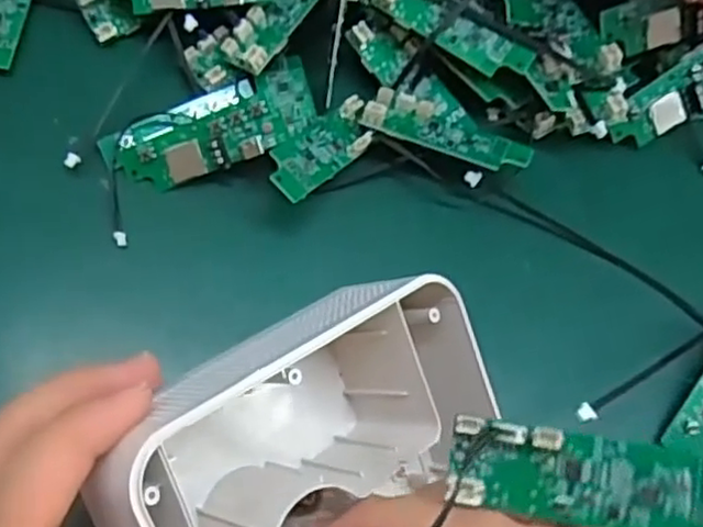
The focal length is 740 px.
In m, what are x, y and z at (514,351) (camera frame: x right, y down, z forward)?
(0.069, 0.040, 0.344)

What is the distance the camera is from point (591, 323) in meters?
0.344

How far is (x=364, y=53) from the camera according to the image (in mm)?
338

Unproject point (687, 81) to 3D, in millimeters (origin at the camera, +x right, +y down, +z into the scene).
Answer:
(141, -78, 359)

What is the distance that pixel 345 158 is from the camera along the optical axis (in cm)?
31.7

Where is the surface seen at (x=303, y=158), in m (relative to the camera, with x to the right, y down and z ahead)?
(-0.021, -0.042, 0.303)

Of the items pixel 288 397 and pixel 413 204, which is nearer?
pixel 288 397

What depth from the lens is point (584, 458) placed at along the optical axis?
192 mm

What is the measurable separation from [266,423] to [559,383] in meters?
0.158

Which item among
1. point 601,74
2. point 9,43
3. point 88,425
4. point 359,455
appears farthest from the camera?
point 601,74

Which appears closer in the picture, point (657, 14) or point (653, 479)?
point (653, 479)

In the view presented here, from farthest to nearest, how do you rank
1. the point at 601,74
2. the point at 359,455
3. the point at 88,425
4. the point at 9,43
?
the point at 601,74 > the point at 9,43 > the point at 359,455 > the point at 88,425

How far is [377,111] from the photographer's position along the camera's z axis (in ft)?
1.060

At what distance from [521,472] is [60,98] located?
24.7 cm

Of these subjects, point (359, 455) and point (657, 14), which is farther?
point (657, 14)

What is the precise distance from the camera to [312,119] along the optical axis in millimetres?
328

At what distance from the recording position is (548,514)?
0.192 meters

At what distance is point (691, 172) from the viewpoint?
37.0 cm

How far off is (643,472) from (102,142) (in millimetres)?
231

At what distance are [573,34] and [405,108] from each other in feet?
0.276

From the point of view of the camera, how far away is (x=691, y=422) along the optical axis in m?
0.314

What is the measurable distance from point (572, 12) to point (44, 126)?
0.243 m

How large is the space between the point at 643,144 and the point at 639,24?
51mm
